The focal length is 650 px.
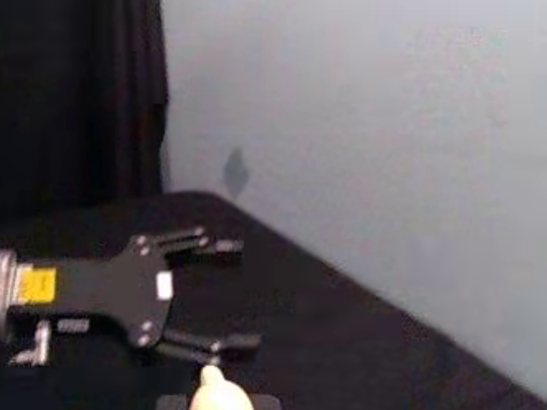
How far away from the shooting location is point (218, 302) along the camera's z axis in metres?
0.637

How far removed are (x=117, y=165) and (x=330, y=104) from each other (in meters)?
0.441

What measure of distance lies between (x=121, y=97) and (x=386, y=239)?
1.653 ft

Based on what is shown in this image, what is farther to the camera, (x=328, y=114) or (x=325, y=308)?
(x=328, y=114)

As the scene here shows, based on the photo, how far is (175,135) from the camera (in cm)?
100.0

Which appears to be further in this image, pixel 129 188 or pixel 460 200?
pixel 129 188

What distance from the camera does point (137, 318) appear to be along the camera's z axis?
37.2 cm

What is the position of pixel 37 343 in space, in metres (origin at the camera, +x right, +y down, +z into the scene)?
(-0.135, 0.079, 0.355)

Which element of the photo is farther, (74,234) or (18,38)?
(18,38)

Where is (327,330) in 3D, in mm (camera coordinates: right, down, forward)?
(47, 113, 594)

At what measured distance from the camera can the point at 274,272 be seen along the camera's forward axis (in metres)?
0.700

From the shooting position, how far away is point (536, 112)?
1.598 feet

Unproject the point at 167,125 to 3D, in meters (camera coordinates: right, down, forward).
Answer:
(-0.169, -0.125, 1.016)

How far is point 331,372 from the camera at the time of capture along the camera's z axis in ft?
1.757

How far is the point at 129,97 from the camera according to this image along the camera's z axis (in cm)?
96.9

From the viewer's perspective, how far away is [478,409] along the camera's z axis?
0.500 m

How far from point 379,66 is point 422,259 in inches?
7.05

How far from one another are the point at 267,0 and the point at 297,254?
28.6 cm

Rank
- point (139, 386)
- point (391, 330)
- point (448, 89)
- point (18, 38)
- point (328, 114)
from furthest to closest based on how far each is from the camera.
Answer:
point (18, 38) > point (328, 114) > point (391, 330) > point (448, 89) > point (139, 386)

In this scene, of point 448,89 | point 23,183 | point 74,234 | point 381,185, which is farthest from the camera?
point 23,183

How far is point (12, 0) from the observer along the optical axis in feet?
2.886

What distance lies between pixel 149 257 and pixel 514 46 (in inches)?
11.89
